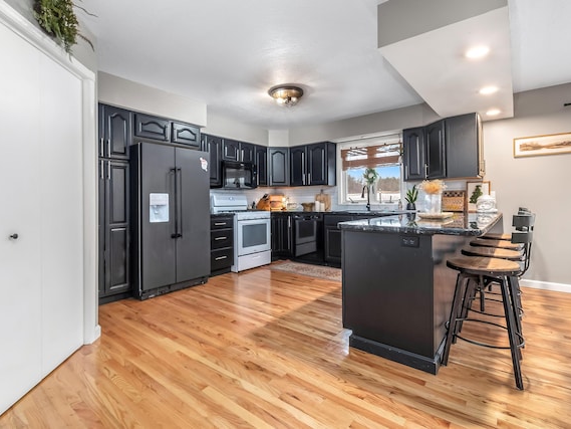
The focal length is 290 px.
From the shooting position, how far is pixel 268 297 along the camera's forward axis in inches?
130

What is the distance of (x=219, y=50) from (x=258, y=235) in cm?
283

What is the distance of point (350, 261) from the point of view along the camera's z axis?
2.16 metres

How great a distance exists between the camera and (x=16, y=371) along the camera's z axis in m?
1.58

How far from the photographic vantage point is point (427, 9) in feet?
6.03

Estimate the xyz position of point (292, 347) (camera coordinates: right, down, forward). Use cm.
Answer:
(5, 98, 215)

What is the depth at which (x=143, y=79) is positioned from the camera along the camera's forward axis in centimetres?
334

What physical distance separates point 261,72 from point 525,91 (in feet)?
10.9

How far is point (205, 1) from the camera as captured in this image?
205 centimetres

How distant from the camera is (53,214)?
1.88m

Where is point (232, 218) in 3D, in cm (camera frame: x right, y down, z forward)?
(-83, 6, 451)

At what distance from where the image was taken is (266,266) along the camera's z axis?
4919mm

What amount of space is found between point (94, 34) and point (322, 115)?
320cm

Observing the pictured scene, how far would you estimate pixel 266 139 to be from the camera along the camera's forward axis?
560 centimetres

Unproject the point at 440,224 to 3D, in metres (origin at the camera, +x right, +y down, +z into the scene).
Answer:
(1.06, 0.07, 1.99)

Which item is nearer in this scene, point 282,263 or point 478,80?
point 478,80

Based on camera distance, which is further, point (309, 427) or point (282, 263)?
point (282, 263)

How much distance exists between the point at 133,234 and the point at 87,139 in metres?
1.42

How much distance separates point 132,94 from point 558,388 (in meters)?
4.42

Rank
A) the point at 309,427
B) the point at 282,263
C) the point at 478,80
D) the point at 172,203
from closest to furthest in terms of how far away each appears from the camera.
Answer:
1. the point at 309,427
2. the point at 478,80
3. the point at 172,203
4. the point at 282,263

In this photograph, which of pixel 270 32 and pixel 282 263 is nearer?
pixel 270 32

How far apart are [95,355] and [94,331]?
10.3 inches

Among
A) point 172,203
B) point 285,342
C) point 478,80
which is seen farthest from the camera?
point 172,203
